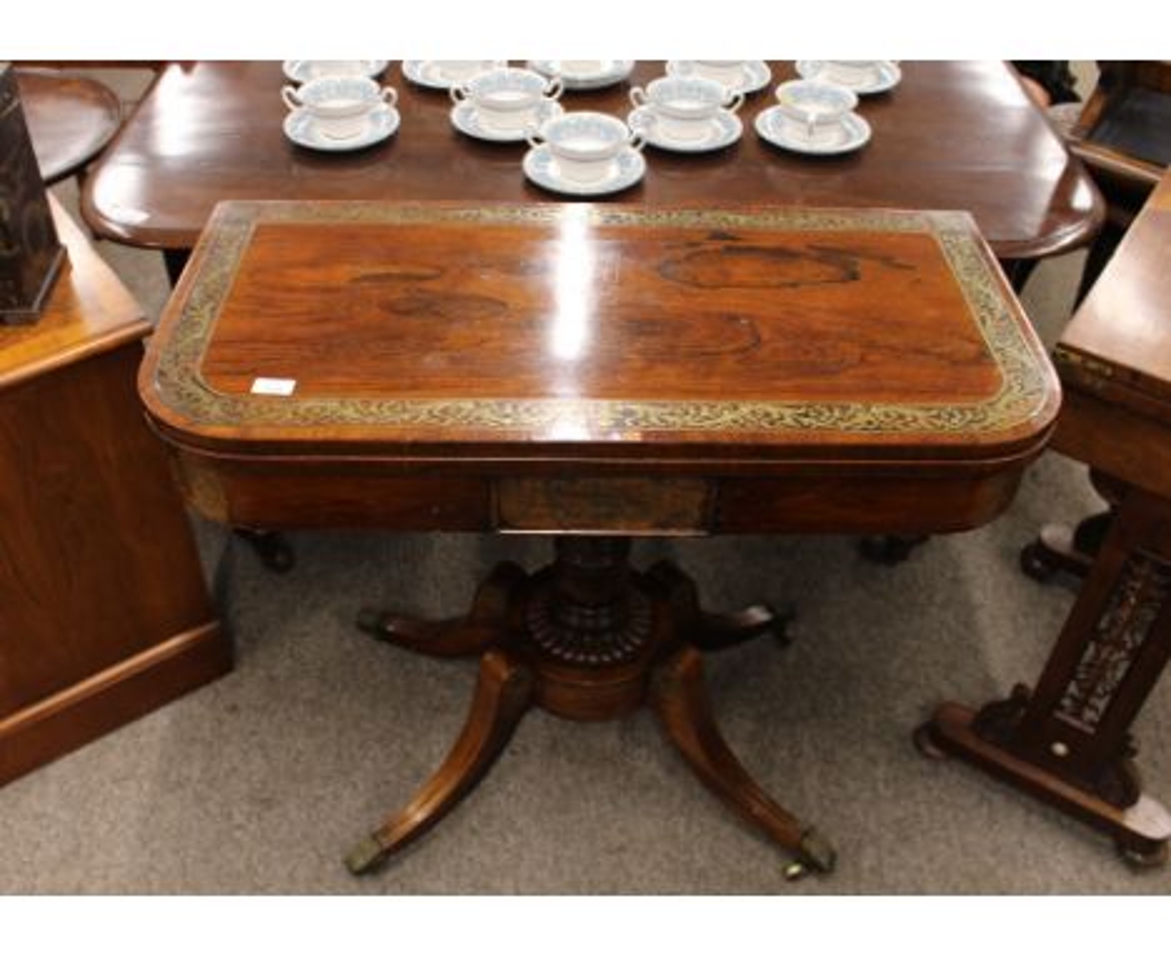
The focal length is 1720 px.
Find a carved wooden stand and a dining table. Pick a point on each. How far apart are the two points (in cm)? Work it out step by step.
Carved wooden stand: at (586, 676), depth ≈ 226.1 cm
Dining table: at (429, 158), depth ≈ 225.3 cm
Difference in the image plane ≈ 71.0 cm
Depth difference = 226.1 - 225.3 = 0.8 cm
Straight-line distance = √(difference in the image plane² + depth difference²) = √(71.0² + 0.8²) = 71.0 cm
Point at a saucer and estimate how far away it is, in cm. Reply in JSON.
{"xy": [559, 183], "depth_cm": 216.9}
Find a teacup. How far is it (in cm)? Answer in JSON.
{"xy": [339, 103], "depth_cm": 224.8}
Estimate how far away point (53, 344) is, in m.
2.041
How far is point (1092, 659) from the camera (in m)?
2.159
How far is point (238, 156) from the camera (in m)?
2.241
